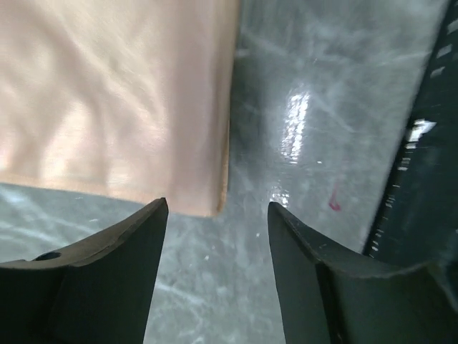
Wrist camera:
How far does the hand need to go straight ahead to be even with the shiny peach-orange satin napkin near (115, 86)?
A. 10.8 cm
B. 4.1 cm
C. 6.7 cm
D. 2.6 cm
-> C. 6.7 cm
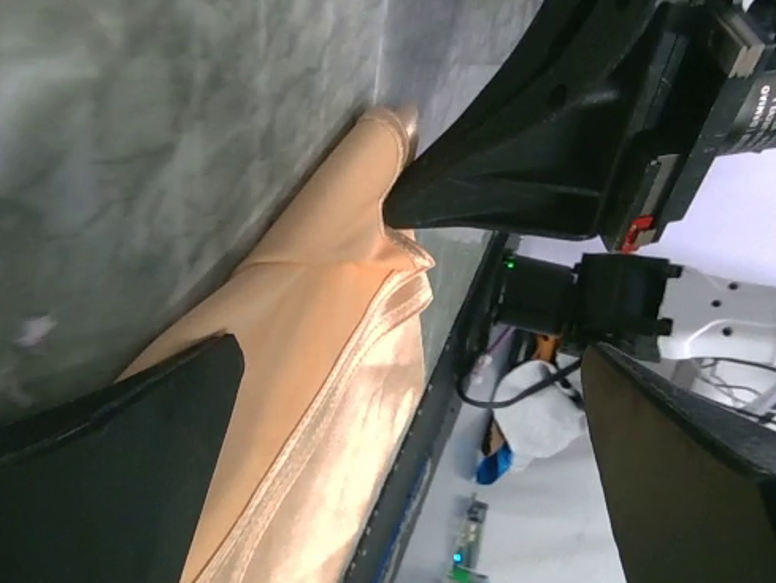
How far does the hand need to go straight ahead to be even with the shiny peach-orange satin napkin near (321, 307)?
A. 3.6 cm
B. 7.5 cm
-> A. 3.6 cm
